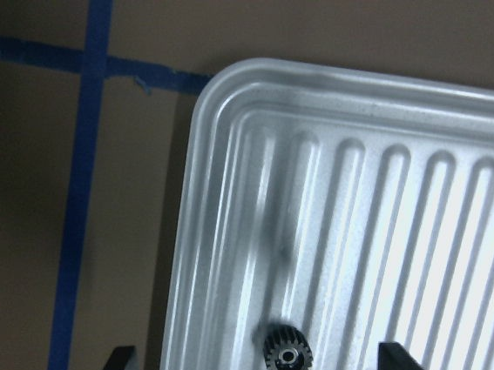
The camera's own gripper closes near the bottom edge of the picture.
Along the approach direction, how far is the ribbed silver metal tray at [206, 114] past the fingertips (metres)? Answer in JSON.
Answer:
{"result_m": 0.015}
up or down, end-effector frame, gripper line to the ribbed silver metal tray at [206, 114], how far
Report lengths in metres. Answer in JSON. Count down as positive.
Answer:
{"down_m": -0.097}
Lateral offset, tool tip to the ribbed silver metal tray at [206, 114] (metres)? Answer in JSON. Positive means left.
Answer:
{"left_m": 0.020}
